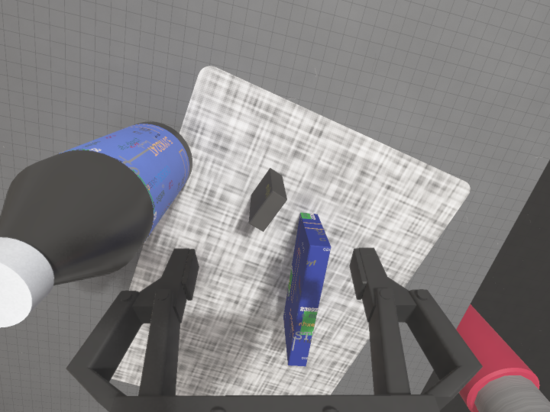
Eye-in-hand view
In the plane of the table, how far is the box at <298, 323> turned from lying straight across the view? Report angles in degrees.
83°.
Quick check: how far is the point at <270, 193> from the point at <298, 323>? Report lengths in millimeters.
123mm.
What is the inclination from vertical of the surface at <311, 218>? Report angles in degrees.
0°.
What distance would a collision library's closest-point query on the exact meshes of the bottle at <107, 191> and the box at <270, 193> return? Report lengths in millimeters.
58mm.
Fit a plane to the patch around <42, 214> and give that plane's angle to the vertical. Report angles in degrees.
28°.
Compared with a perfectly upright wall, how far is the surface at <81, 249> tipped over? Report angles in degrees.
28°.
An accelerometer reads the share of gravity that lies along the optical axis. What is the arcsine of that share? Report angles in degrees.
68°.
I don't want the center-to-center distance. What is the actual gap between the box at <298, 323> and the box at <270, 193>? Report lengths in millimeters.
36mm.
